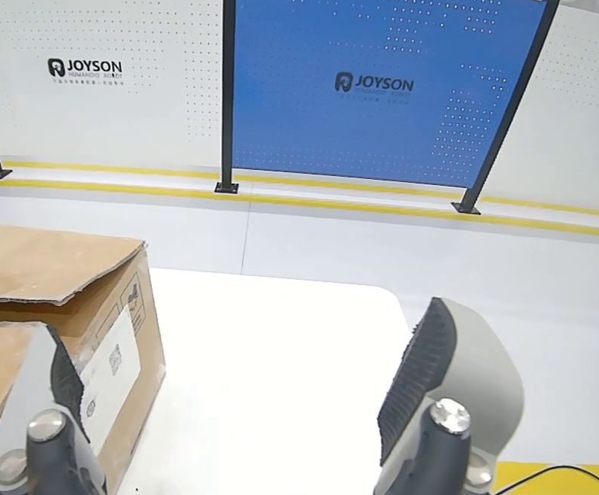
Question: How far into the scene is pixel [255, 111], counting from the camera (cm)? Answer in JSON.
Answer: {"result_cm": 208.5}

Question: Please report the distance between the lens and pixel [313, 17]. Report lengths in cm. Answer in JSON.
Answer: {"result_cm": 185.3}

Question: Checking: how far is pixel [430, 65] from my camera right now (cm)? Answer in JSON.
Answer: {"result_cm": 200.6}

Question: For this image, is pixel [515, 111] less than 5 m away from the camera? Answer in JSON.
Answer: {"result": true}

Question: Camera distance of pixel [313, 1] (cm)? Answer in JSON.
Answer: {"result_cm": 181.3}

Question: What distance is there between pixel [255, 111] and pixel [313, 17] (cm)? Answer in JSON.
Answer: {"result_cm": 53.2}

